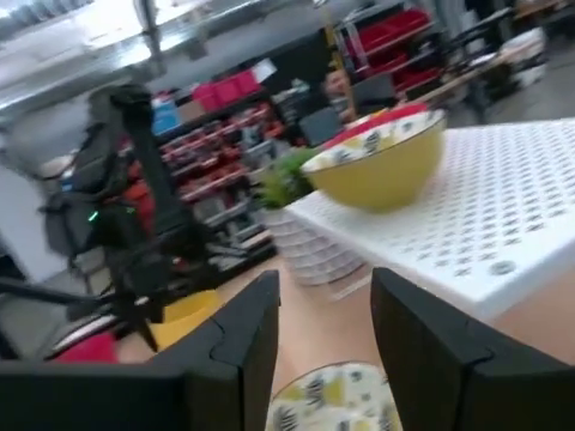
Prompt: Determine the distance from point column 509, row 311 to point column 478, row 104. Report lengths in centimeters.
Response: Roughly 283 cm.

Prompt: Determine the distance from point column 288, row 224 to point column 357, row 95. Report lengths in centimeters.
Response: Roughly 228 cm.

Prompt: Determine the distance from point column 367, row 279 to point column 399, row 101. Report lengths in centimeters.
Response: Roughly 226 cm.

Prompt: Depth check: which is nearer the camera, point column 367, row 279 or point column 399, row 101?
Response: Point column 367, row 279.

Prompt: Check which of point column 357, row 95 and point column 187, row 120 is farther from the camera.
Response: Point column 357, row 95.

Prompt: Compute the depth of point column 288, row 224 in camera coordinates. Report lengths in centimeters.
Response: Roughly 52 cm.

Prompt: Is point column 509, row 311 more remote from the camera than point column 478, row 104? Write 1 for yes and 0 for no.
Response: 0

